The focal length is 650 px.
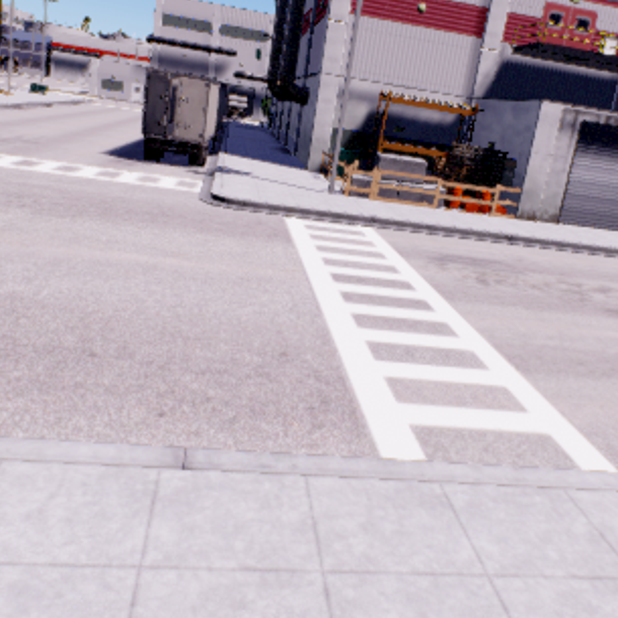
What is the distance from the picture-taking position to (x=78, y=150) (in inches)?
1142

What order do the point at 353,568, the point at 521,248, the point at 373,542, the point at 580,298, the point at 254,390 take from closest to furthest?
the point at 353,568 → the point at 373,542 → the point at 254,390 → the point at 580,298 → the point at 521,248

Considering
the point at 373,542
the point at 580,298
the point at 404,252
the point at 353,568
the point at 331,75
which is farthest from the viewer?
the point at 331,75

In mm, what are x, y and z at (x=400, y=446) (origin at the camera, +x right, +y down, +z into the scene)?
(1047, 1535, 7412)

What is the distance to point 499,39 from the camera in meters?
31.8

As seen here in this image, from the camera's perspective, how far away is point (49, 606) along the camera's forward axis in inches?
170

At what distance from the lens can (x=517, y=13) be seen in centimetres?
3168

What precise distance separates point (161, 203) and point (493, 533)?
16.1m

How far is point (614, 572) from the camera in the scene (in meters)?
5.35

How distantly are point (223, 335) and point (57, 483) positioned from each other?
4615mm

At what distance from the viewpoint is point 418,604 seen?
473cm

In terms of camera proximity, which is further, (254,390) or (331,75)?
(331,75)

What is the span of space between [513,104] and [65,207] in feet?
65.9

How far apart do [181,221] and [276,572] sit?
13732 millimetres

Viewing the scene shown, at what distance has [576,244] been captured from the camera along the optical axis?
73.9ft

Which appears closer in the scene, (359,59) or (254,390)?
(254,390)

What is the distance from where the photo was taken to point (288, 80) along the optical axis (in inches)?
1431

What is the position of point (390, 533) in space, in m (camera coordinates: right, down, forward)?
(0.68, 1.83, 5.45)

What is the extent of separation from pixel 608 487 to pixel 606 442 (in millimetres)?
1806

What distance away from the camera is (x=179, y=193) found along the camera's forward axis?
2194cm

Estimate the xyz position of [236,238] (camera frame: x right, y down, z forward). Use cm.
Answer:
(-183, -186, 1658)

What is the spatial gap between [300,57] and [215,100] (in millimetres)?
14183

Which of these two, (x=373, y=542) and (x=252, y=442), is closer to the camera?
(x=373, y=542)
